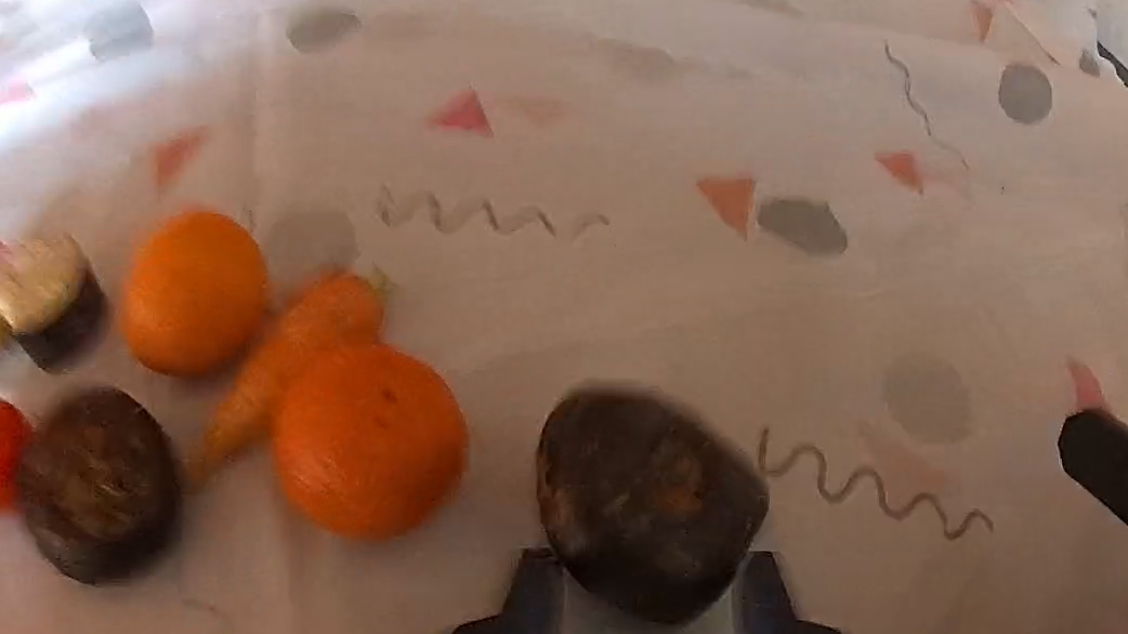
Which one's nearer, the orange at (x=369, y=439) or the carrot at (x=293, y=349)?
orange
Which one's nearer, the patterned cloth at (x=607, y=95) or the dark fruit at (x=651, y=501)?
dark fruit
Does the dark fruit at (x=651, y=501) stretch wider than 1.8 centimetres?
yes
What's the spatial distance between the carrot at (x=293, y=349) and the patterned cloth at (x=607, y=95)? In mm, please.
148
